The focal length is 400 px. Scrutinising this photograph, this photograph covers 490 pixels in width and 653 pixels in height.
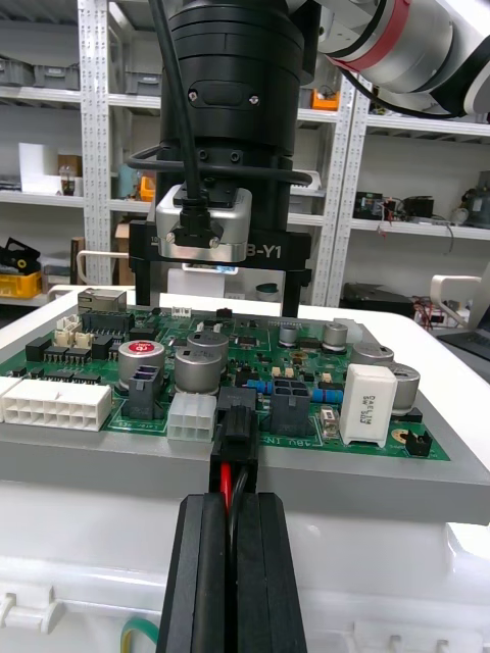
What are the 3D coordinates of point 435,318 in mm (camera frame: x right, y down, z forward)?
(1280, -40, 2634)

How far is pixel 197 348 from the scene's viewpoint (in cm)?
16.8

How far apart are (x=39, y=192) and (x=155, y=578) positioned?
2.713 metres

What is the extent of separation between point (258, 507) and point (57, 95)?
102.94 inches

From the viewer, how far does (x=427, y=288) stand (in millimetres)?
2943

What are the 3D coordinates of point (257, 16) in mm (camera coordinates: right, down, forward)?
(8, -152, 194)

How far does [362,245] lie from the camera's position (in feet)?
9.298

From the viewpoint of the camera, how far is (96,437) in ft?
0.427

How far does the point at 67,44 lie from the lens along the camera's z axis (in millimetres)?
2455

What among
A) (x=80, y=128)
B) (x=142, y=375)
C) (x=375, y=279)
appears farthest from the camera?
(x=375, y=279)

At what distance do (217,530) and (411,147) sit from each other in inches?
122.90

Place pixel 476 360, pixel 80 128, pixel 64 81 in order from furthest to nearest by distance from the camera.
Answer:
pixel 80 128
pixel 64 81
pixel 476 360

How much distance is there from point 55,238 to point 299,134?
70.26 inches

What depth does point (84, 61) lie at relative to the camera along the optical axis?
2095 millimetres

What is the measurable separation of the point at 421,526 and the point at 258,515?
6.5cm

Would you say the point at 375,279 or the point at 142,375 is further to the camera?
the point at 375,279

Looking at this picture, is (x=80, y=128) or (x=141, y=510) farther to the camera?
(x=80, y=128)

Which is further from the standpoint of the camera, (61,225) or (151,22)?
(61,225)

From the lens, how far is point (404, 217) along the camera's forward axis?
260.6 cm

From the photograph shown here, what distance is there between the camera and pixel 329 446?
0.450 ft

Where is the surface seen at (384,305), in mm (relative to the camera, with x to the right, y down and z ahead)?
(952, -129, 2669)

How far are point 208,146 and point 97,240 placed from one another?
238.4cm

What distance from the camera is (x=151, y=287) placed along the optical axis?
26.8cm
